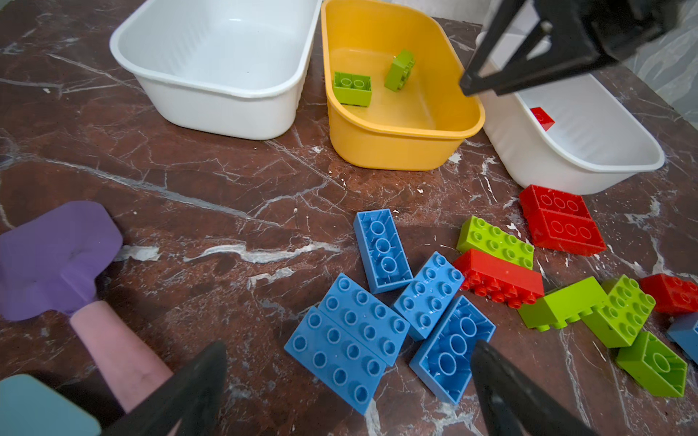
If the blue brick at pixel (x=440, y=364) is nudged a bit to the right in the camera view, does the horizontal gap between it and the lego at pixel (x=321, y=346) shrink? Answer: no
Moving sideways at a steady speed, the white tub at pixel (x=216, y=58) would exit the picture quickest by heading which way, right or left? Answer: left
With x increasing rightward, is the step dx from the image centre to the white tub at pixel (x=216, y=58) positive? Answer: no
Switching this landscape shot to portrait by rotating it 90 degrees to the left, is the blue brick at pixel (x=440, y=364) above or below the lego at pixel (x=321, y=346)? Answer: above
